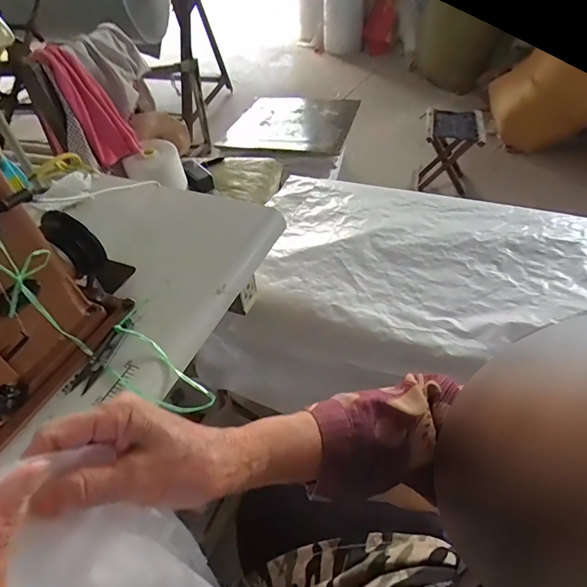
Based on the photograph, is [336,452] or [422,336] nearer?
[336,452]

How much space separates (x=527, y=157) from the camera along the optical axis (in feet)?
6.793

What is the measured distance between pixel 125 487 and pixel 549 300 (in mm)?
710

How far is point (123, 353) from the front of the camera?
0.463 metres

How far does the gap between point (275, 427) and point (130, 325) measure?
279 millimetres

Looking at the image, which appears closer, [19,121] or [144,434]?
[144,434]

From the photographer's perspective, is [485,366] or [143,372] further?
[485,366]

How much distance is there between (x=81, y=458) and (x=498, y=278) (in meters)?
0.736

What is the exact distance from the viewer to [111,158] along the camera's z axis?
3.598 feet

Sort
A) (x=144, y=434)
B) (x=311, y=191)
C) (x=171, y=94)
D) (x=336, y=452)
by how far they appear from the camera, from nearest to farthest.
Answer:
1. (x=144, y=434)
2. (x=336, y=452)
3. (x=311, y=191)
4. (x=171, y=94)

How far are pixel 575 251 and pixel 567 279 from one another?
0.085 m

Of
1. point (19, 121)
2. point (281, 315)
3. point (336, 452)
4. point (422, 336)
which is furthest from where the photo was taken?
point (19, 121)

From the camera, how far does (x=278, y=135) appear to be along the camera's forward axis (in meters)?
1.842

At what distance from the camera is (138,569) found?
0.285m

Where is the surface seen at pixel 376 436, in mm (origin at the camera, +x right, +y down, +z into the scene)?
(66, 113, 316)

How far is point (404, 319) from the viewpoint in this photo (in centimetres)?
71.2

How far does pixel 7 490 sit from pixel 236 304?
55.9cm

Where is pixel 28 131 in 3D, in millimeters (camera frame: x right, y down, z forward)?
(-1146, -702, 1732)

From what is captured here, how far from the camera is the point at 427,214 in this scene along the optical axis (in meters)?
0.935

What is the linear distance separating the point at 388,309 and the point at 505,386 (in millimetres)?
224

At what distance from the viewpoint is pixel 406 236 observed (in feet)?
2.846

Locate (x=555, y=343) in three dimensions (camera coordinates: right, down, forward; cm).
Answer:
(40.8, 7.7, 62.4)

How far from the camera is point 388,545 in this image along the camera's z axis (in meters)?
0.437
